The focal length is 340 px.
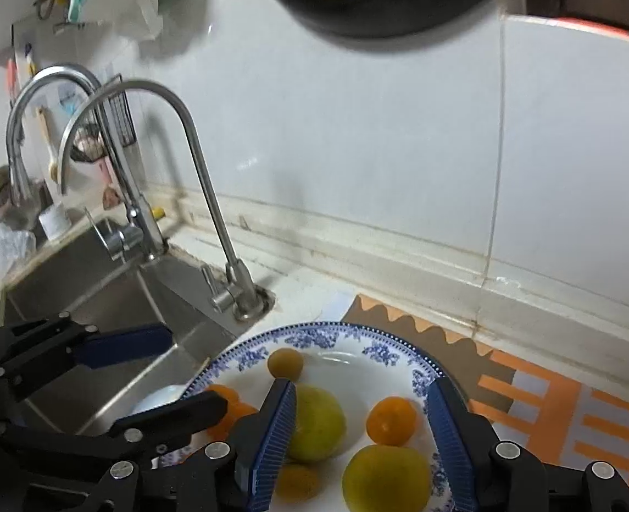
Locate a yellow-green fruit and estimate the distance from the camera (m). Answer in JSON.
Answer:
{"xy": [386, 485], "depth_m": 0.133}

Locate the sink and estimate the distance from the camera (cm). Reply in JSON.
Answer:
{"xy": [99, 278], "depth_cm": 52.3}

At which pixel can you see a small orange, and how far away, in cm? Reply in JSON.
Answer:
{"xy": [390, 421], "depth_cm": 18.3}

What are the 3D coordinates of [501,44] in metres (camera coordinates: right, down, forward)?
(0.107, -0.136, 0.156)

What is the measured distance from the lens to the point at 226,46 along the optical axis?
1.023ft

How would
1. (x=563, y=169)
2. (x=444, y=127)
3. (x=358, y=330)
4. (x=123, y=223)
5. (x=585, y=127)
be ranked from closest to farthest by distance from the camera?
(x=585, y=127), (x=563, y=169), (x=444, y=127), (x=358, y=330), (x=123, y=223)

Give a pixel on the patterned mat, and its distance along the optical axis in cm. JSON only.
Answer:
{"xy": [603, 444], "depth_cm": 13.9}

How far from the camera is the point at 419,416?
0.647 ft

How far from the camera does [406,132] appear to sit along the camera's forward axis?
0.239 metres

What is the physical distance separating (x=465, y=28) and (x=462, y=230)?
154 mm

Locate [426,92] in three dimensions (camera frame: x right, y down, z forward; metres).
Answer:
(0.074, -0.118, 0.210)

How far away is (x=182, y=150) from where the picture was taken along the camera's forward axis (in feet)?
1.616

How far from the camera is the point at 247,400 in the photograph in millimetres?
241

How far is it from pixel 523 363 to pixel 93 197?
110.7 centimetres

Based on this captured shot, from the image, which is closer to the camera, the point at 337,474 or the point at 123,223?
the point at 337,474

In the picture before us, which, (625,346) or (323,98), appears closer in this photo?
(625,346)

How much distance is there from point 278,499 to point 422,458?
9.6 centimetres

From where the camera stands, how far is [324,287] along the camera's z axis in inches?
13.70

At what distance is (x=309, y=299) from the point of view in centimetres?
33.8

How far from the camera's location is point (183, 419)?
116 mm

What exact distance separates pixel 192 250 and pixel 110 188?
1.913 ft
